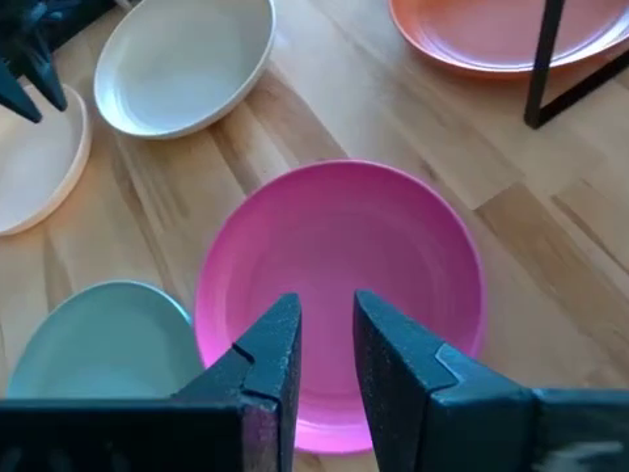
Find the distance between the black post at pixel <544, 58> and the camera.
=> 0.258m
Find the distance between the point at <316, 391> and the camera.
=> 0.287m
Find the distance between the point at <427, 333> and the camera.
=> 0.081m
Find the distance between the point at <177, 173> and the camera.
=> 0.387m
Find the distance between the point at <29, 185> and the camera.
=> 0.437m
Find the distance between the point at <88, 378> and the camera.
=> 0.335m
